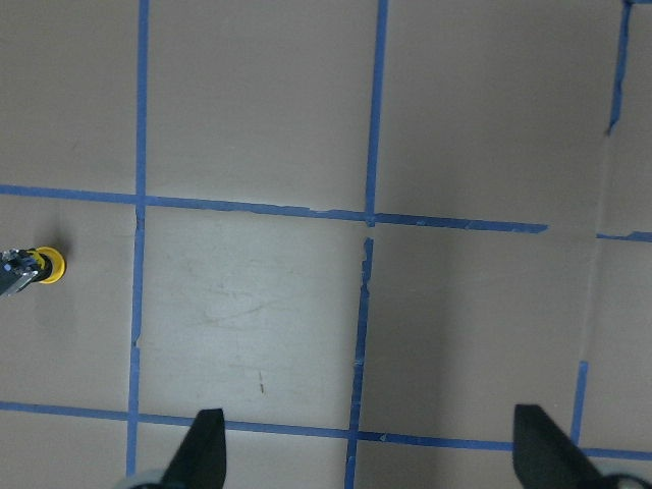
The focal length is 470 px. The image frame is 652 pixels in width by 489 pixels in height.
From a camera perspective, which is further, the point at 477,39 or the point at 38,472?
the point at 38,472

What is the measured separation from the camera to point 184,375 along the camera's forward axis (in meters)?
0.506

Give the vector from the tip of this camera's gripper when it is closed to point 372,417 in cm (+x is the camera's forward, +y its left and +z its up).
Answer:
(35.0, -3.5, -12.7)

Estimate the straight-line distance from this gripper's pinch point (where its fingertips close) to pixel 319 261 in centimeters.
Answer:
33.6

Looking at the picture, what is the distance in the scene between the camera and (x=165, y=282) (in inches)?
19.51

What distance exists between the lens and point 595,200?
487 mm

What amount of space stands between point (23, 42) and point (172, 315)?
1.026 feet

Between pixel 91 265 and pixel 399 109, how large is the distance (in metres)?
0.358

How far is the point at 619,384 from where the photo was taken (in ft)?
1.663

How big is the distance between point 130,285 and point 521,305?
1.347 feet

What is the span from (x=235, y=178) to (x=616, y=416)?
48.1 centimetres

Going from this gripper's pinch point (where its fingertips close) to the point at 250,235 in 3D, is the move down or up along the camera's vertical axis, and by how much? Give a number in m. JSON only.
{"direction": "up", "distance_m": 0.068}

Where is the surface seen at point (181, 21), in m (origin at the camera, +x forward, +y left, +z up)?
(0.469, 0.146, 0.223)

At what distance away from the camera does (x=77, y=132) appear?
48.0 centimetres

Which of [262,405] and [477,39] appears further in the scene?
[262,405]

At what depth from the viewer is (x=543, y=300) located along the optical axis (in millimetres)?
497

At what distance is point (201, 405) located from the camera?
50.9cm

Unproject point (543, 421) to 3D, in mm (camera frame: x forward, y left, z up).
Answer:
(131, -60, -49)

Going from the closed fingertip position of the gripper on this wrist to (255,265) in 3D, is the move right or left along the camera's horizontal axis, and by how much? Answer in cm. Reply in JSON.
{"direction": "left", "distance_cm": 8.9}

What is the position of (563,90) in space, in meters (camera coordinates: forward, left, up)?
(0.475, -0.237, 0.158)

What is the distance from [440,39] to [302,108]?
6.06 inches

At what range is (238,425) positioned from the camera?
512mm

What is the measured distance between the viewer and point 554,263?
49.3 cm
